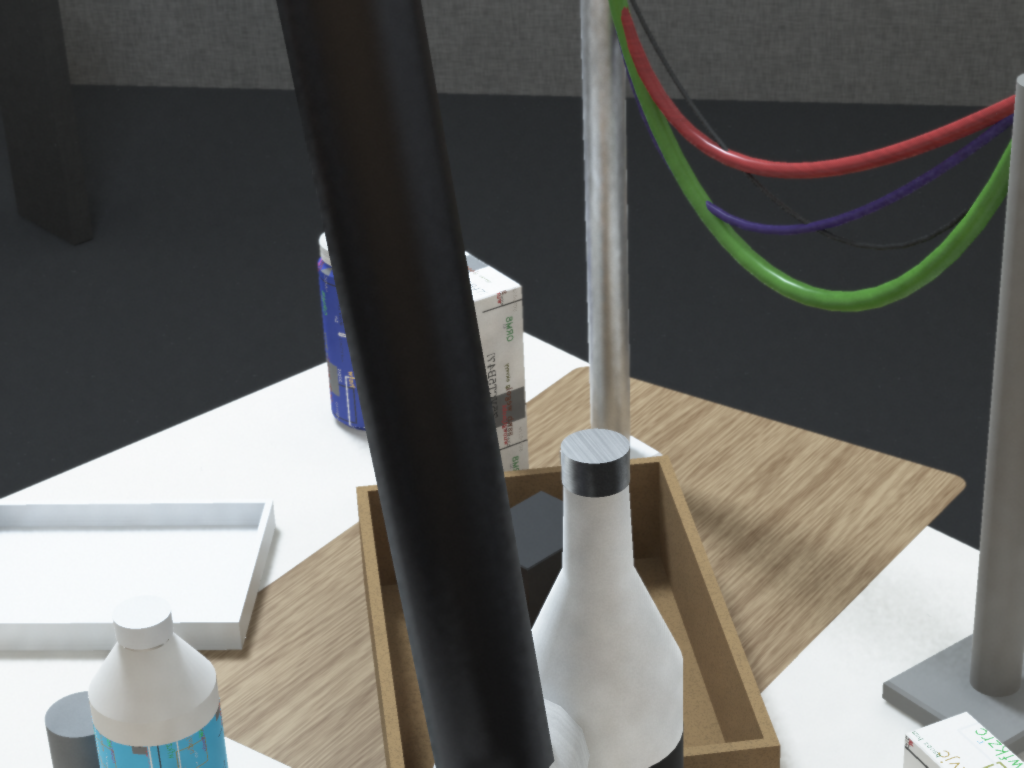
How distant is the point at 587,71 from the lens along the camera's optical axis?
133.5cm

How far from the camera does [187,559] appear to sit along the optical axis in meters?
1.398

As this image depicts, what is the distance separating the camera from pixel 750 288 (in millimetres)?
3486

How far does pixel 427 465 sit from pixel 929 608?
594 mm

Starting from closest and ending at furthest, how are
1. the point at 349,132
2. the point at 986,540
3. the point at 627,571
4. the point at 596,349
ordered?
1. the point at 349,132
2. the point at 627,571
3. the point at 986,540
4. the point at 596,349

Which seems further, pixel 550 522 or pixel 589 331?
pixel 589 331

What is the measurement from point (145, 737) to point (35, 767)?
0.541 ft

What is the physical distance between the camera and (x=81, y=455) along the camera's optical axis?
3088 millimetres

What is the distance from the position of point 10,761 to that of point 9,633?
0.113m

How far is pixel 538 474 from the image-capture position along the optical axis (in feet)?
4.388

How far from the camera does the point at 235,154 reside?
13.416 feet

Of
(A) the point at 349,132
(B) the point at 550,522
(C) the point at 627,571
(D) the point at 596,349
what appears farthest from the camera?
(D) the point at 596,349

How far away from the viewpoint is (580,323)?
3.399 metres

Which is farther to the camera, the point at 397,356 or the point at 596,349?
the point at 596,349

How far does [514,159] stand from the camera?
4012 mm

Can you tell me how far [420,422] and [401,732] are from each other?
461mm

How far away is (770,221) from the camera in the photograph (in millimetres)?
3717

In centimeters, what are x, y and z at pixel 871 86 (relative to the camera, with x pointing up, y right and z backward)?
(58.7, 71.0, -417.7)

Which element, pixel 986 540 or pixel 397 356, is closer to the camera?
pixel 397 356

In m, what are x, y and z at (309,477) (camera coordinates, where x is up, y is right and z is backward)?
(-0.066, -0.143, -1.491)

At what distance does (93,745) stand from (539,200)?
2.738 metres

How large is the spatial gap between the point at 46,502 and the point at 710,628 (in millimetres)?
485

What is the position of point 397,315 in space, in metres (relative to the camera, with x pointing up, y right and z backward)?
(0.025, -0.043, -0.787)
